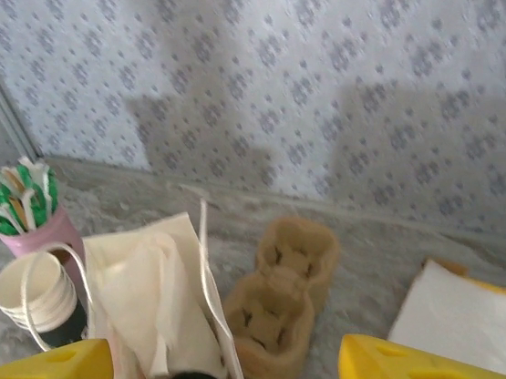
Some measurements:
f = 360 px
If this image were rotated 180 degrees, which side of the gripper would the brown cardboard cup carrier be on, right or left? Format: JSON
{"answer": "left"}
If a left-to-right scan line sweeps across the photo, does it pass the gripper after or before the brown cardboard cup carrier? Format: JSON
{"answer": "before"}
